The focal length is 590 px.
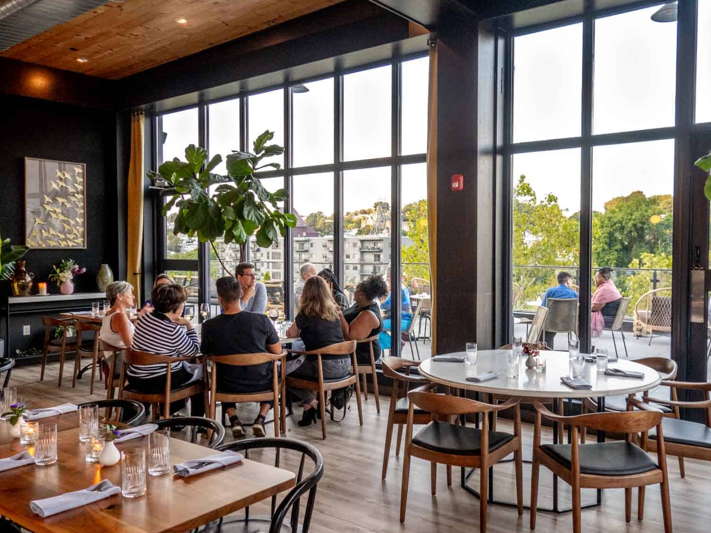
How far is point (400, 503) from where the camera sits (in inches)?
137

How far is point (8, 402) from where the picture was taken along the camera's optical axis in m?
2.81

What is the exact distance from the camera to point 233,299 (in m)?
4.52

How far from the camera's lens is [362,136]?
6.62m

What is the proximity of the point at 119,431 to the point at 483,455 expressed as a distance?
5.73 ft

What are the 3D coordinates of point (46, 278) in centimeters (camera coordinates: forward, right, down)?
(854, -428, 17)

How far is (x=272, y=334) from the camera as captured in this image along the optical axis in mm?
4566

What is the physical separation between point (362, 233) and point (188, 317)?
2067 mm

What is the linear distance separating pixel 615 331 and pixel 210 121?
5941 mm

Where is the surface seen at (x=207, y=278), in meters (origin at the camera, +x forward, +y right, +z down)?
(8.47, -2.06, 0.17)

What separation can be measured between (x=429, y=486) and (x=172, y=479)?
6.96 ft

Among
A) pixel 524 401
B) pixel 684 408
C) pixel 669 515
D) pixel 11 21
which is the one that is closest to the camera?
pixel 669 515

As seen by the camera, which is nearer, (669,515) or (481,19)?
(669,515)

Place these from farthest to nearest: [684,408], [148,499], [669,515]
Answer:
1. [684,408]
2. [669,515]
3. [148,499]

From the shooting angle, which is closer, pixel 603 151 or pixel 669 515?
pixel 669 515

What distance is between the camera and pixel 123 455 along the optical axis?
7.55ft

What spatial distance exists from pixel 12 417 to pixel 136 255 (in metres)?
6.68

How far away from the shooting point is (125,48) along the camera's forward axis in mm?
7435

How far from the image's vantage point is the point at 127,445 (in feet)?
8.04

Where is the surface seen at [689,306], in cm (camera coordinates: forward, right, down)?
(442, 259, 31)

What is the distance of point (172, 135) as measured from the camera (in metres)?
8.89

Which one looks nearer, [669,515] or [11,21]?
[669,515]

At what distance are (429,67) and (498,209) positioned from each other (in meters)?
1.55
